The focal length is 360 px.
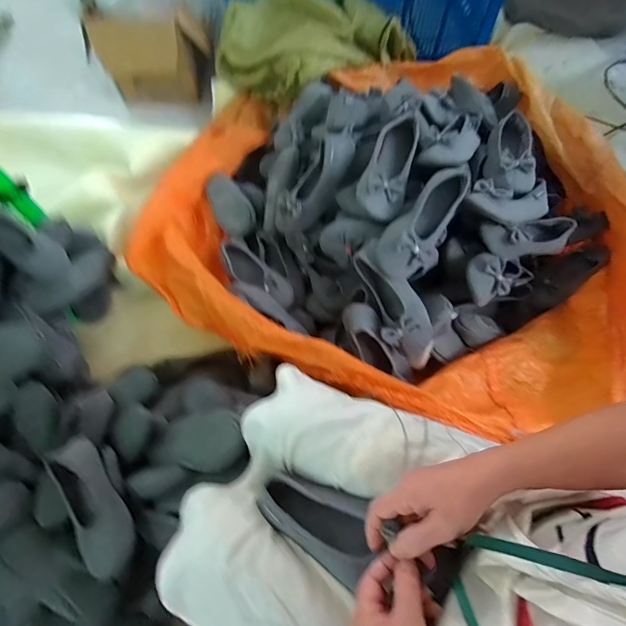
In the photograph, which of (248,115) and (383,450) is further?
(248,115)

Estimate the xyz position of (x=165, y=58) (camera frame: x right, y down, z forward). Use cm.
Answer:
(-50.0, -86.0, 122.8)

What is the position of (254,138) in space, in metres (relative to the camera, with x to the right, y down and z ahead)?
(-0.181, -0.536, 1.116)

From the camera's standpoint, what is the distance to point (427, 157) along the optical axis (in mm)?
753

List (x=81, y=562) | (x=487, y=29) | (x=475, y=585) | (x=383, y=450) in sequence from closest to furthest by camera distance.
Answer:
(x=475, y=585) < (x=383, y=450) < (x=81, y=562) < (x=487, y=29)

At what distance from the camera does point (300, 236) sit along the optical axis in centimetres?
81.7

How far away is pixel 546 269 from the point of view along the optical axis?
89.4 cm

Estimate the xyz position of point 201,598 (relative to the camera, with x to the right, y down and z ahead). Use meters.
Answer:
(-0.121, 0.311, 0.396)

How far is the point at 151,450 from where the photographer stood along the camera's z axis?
68.7 cm

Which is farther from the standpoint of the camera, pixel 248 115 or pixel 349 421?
pixel 248 115

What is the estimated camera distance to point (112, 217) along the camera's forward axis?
106.5 cm

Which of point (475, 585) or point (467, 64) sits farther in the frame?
point (467, 64)

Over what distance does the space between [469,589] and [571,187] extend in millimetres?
1032

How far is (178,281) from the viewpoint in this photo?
2.732ft

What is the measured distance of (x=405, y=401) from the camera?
0.588 m

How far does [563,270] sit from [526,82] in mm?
570

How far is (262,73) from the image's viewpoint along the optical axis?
1.191 metres

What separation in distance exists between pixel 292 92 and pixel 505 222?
30.29 inches

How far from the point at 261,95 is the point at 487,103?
0.700 metres

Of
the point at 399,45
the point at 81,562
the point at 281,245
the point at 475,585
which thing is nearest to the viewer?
the point at 475,585

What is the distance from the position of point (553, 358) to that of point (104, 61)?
5.266ft

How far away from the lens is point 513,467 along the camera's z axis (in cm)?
34.4

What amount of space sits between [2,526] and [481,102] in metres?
1.428
